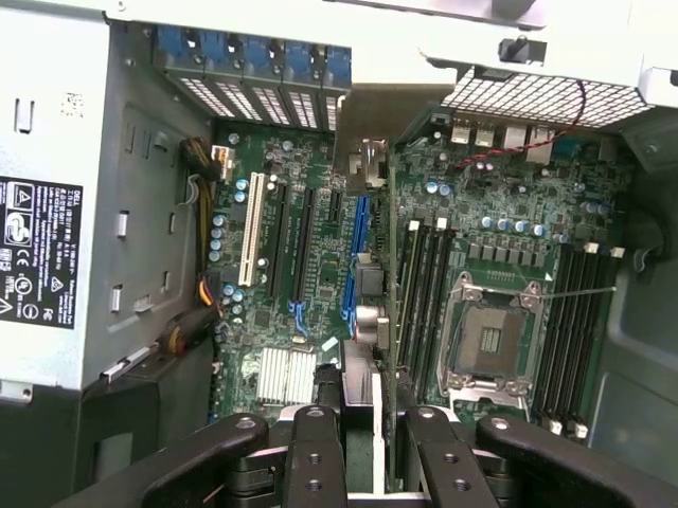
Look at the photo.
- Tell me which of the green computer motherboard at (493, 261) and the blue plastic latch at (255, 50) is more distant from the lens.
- the green computer motherboard
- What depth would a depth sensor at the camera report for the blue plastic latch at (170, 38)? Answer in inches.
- around 7.8 inches
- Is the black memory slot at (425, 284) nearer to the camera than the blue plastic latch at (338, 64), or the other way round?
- the blue plastic latch
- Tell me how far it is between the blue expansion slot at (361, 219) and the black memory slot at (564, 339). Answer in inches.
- around 7.3 inches
